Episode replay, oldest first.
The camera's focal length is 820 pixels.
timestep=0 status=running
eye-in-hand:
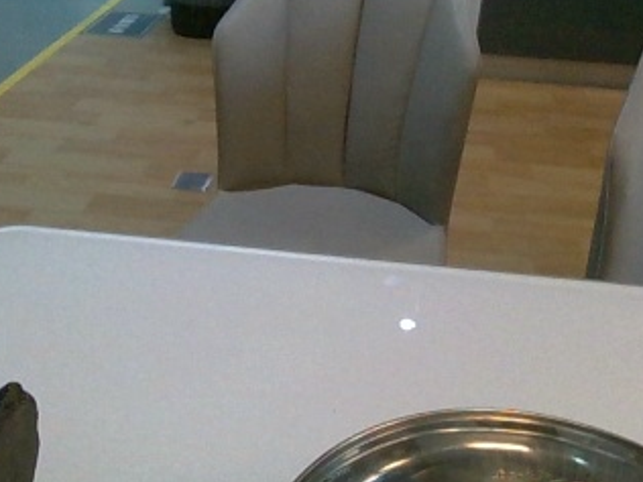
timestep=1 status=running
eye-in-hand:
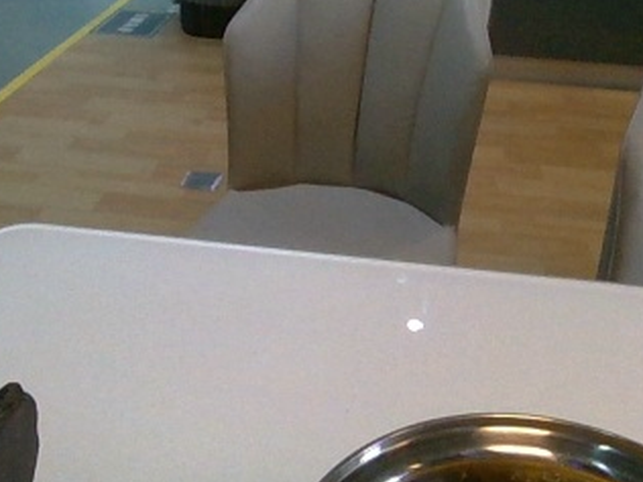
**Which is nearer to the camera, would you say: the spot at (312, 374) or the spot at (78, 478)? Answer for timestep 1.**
The spot at (78, 478)

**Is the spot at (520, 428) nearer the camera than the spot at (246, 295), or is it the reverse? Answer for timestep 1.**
The spot at (520, 428)

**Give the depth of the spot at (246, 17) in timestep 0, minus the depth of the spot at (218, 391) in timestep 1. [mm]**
678 mm

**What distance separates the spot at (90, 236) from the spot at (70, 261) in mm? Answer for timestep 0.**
49 mm

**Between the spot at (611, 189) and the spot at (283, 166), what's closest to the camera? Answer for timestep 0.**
The spot at (611, 189)

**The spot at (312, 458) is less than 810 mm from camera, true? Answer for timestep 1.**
Yes

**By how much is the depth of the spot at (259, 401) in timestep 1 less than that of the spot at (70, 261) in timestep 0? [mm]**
168 mm

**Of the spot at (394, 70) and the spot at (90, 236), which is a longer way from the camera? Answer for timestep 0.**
The spot at (394, 70)

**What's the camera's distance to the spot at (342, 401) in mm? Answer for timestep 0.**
632 mm

